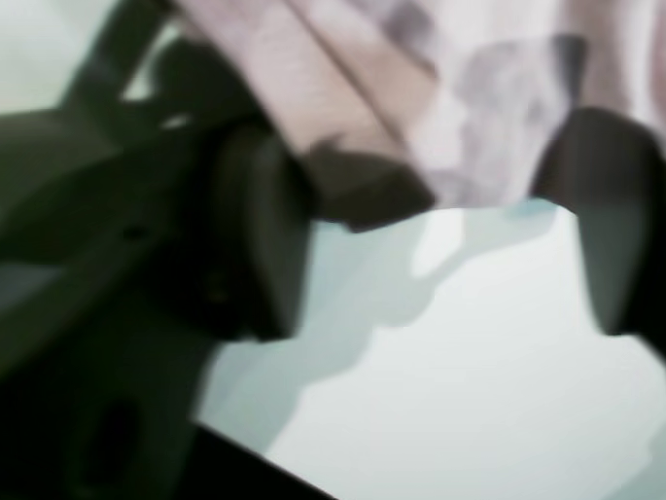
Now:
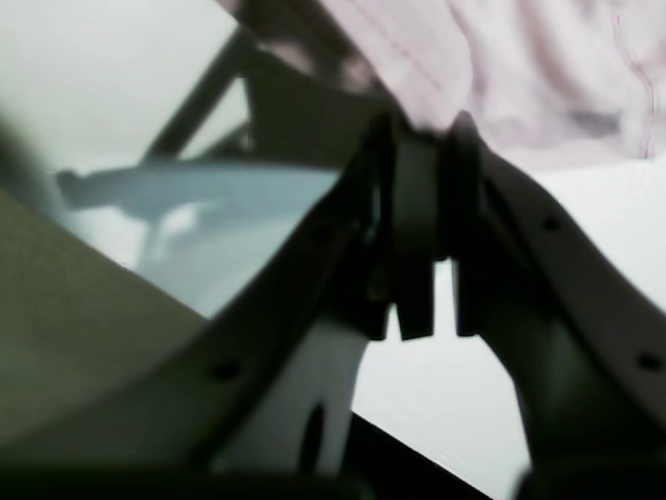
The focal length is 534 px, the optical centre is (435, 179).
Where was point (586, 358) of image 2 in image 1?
on the gripper
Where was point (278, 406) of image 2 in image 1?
on the gripper
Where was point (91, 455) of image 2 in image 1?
on the gripper
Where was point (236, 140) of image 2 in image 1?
moved
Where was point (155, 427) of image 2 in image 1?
on the gripper
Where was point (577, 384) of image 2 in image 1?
on the gripper
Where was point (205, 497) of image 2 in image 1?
on the gripper
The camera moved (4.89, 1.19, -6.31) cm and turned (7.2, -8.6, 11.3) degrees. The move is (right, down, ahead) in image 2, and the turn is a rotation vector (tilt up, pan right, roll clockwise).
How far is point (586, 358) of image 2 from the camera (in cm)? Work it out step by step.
In image 1: it moves with the camera, so can't triangulate
Estimated depth ≈ 6.0 cm
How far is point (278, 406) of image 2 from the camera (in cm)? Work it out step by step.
In image 1: it moves with the camera, so can't triangulate
Estimated depth ≈ 5.9 cm
